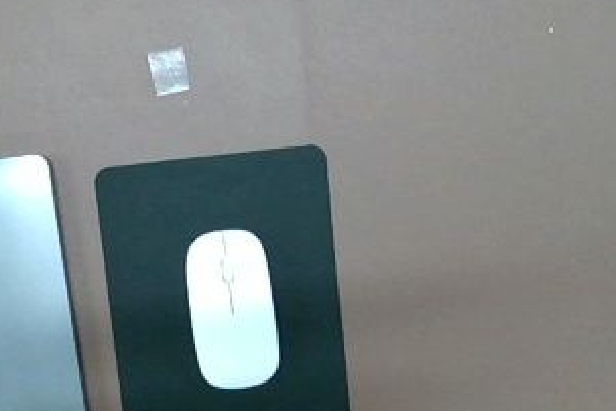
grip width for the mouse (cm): 6.0
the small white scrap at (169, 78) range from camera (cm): 54.1
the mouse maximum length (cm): 11.3
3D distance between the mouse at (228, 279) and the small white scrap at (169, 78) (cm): 14.5
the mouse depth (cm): 55.7
